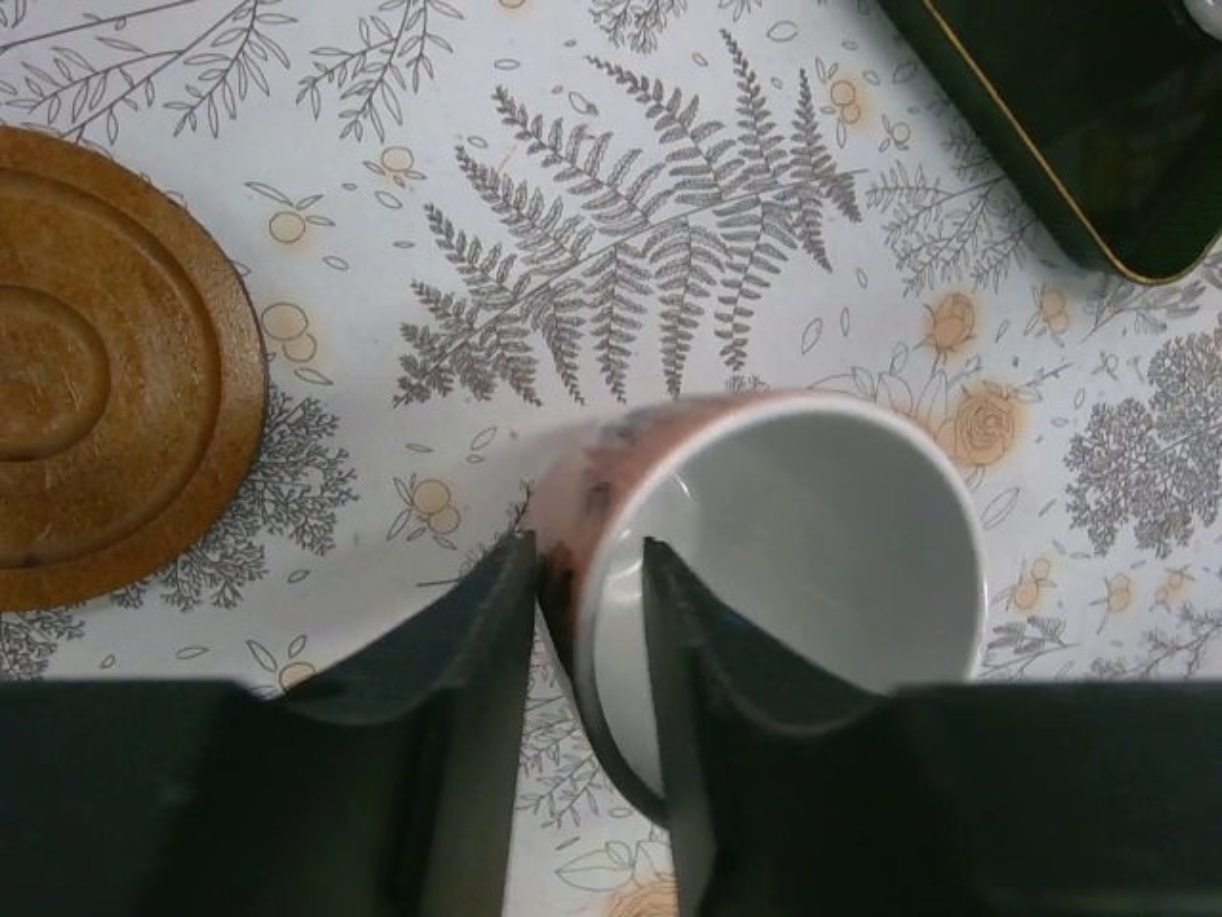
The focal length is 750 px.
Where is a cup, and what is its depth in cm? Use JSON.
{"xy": [812, 505], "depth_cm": 17.2}
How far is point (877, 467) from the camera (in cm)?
14.9
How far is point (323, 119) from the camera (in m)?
0.191
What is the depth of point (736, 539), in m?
0.195
